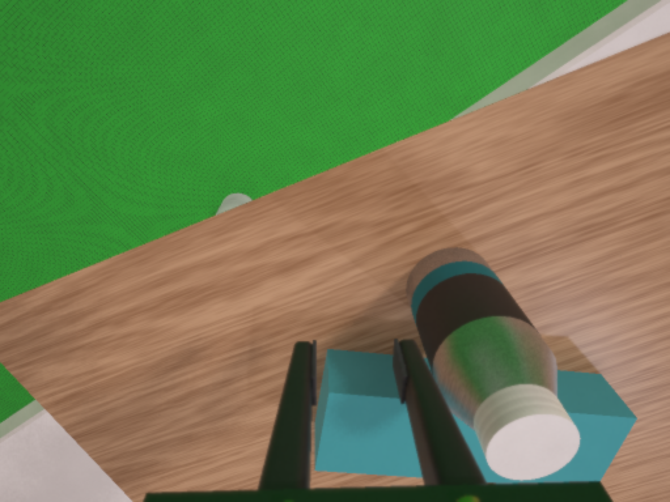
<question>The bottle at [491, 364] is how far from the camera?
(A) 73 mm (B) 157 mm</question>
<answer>B</answer>
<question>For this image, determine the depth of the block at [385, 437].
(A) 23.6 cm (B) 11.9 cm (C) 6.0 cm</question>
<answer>A</answer>
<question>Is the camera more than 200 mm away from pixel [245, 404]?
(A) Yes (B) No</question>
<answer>A</answer>
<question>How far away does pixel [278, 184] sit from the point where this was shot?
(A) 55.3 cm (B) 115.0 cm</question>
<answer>B</answer>
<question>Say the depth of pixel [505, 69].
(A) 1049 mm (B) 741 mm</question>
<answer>A</answer>
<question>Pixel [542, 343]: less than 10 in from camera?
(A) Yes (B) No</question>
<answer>A</answer>
